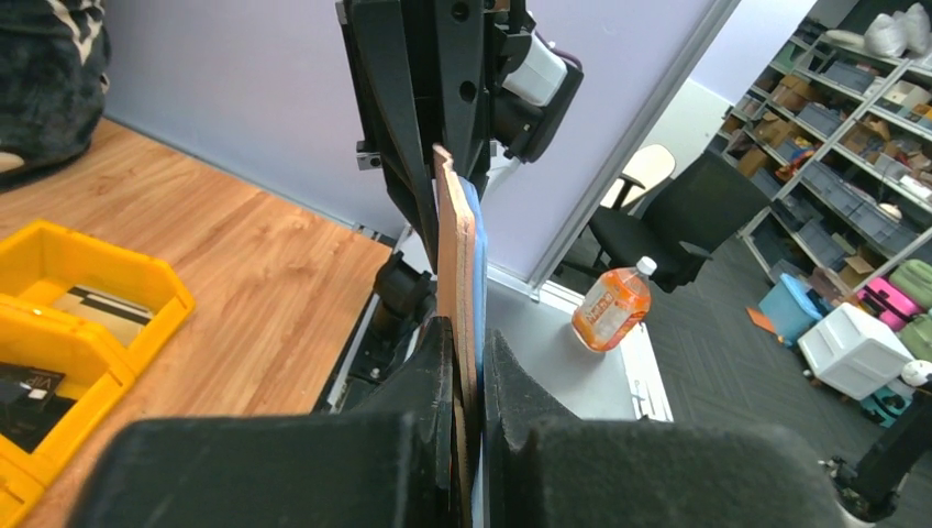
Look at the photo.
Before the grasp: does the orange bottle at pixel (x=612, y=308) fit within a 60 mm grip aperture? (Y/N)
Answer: N
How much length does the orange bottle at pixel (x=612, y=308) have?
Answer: I'd guess 20.0 cm.
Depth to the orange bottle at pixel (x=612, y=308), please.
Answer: Roughly 86.5 cm.
